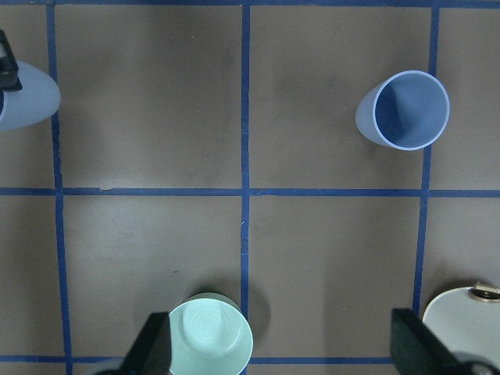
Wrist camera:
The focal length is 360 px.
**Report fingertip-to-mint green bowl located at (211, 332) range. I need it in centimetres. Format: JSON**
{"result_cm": 37.5}

